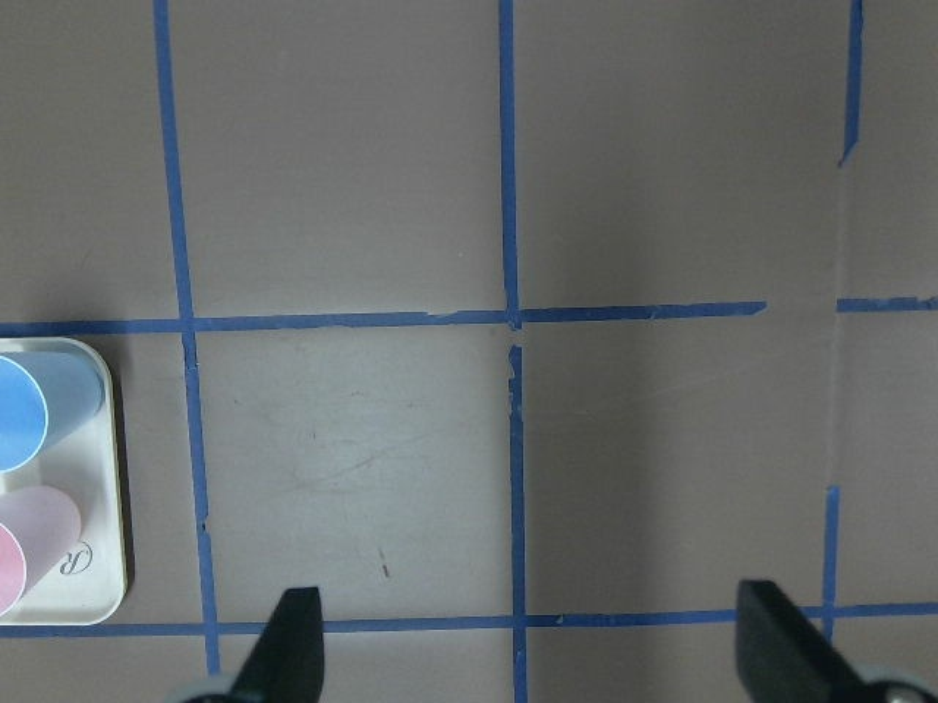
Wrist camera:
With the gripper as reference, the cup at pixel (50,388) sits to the left.
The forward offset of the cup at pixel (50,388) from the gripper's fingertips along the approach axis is 27.1cm.
